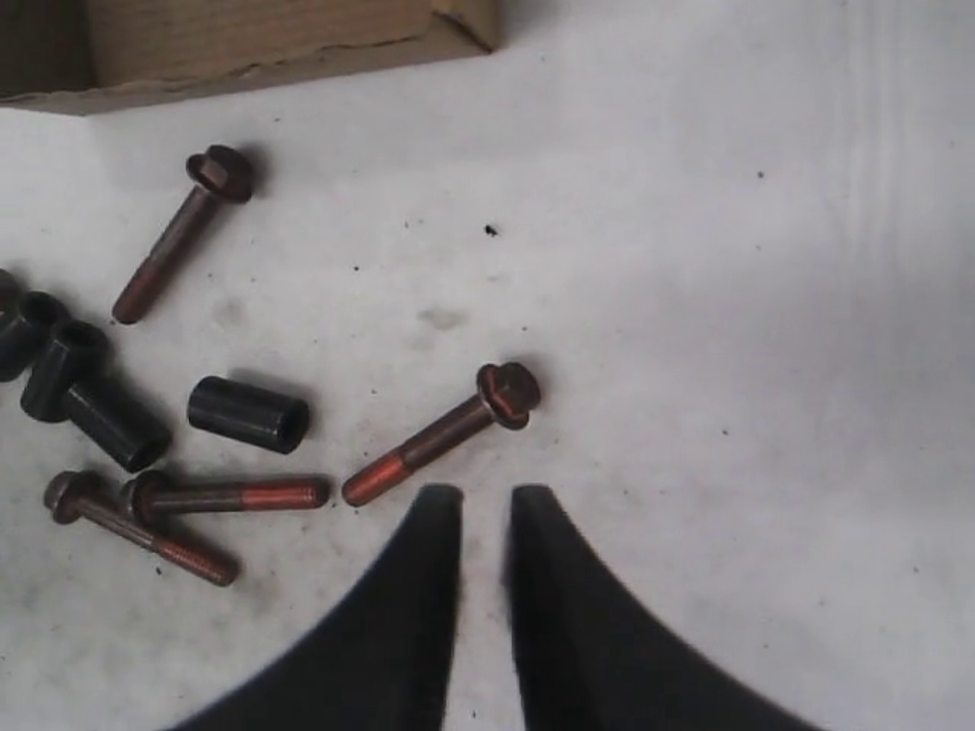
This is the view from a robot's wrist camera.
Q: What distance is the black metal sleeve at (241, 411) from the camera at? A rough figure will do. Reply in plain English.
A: The distance from the camera to the black metal sleeve at (241, 411) comes out to 9 inches.
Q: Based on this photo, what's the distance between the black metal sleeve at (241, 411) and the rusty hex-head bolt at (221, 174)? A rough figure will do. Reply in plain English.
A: The distance of the black metal sleeve at (241, 411) from the rusty hex-head bolt at (221, 174) is about 3 inches.
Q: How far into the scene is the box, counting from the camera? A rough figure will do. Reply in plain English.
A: The distance between the lens and the box is 10 inches.
